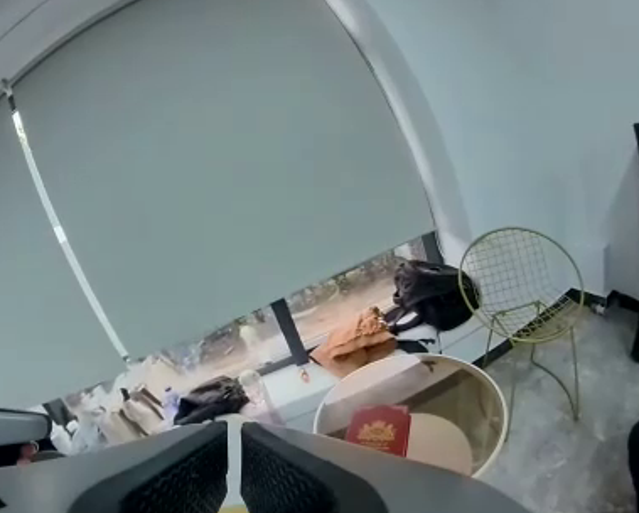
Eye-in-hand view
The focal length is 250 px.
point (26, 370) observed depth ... 732 mm
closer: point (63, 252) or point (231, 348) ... point (63, 252)
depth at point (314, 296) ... 1532 mm
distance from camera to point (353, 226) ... 1241 mm
